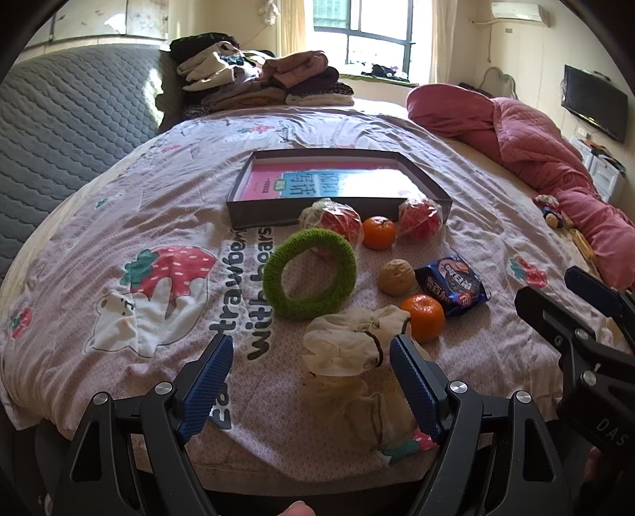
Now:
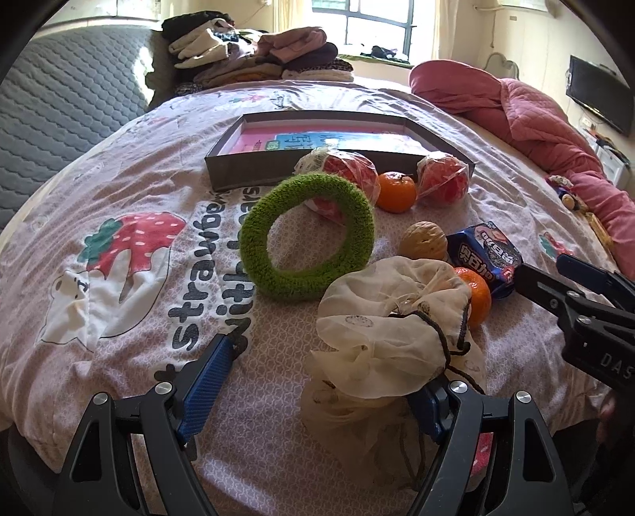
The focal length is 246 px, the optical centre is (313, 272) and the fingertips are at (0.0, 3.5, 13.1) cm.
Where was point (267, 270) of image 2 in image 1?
[281, 299]
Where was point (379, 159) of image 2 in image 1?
[367, 204]
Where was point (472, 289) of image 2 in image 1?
[424, 313]
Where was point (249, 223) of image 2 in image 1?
[269, 267]
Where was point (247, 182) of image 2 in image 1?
[261, 223]
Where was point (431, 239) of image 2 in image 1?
[400, 273]
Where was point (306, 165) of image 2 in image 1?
[308, 217]
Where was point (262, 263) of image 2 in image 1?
[279, 294]
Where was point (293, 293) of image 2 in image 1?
[299, 314]
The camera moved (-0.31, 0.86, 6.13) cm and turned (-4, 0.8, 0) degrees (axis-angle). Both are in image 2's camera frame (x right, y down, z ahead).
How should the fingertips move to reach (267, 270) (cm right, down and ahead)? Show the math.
Same point in image 1: (281, 299)
Lens distortion: small
With the camera's turn undone = (281, 299) rotated by (4, -0.8, 0) degrees = (278, 282)
Shift in y = 282 − 270 = 12 px
Pixels from centre = 282 − 272 = 10 px
Depth = (focal length × move down − pixels from centre × move ahead) ÷ shift = (246 × 0.86 − 10 × 6.13) ÷ 12 = (211.56 − 61.3) ÷ 12 = 150.26 ÷ 12 = 12.5 cm
Right of the camera = (x − centre x) × depth ÷ focal length = (267 − 313) × 12.5 ÷ 246 = -2.3 cm
Down from the camera = (y − centre y) × depth ÷ focal length = (270 − 272) × 12.5 ÷ 246 = -0.1 cm
Offset = (right, down, depth) − fingertips = (-2.3, -0.1, 12.5) − (0.0, 3.5, 13.1) = (-2.3, -3.6, -0.6) cm
Between the fingers? no
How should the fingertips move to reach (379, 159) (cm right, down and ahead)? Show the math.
Same point in image 1: (367, 204)
Lens distortion: too large to triangulate
Estimated depth ≈ 21.7 cm
Right of the camera ≈ 6.4 cm
Down from the camera ≈ -11.1 cm
Offset = (right, down, depth) − fingertips = (6.4, -11.1, 21.7) − (0.0, 3.5, 13.1) = (6.4, -14.6, 8.6) cm
Between the fingers? no
